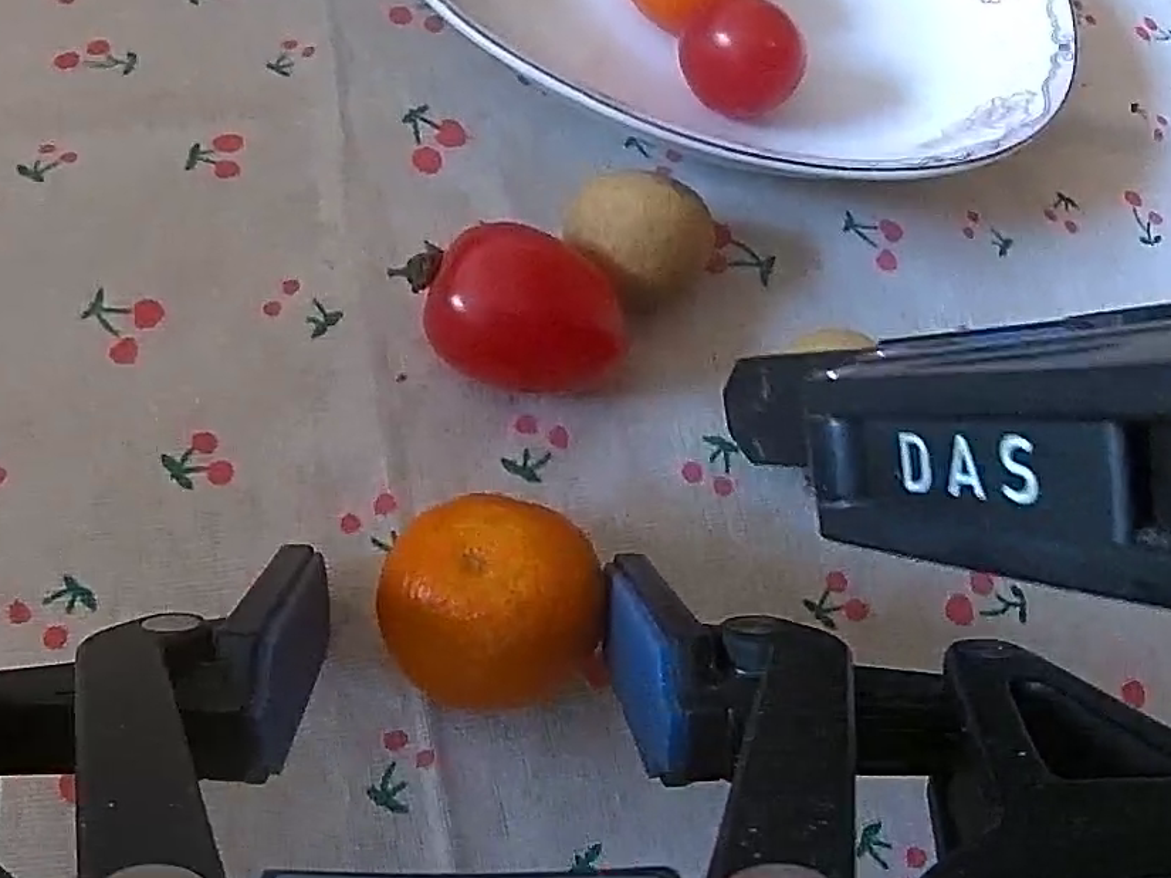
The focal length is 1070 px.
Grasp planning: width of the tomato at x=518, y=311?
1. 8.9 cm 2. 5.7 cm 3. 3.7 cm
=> 3
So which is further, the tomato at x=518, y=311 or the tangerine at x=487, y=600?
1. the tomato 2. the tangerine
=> 1
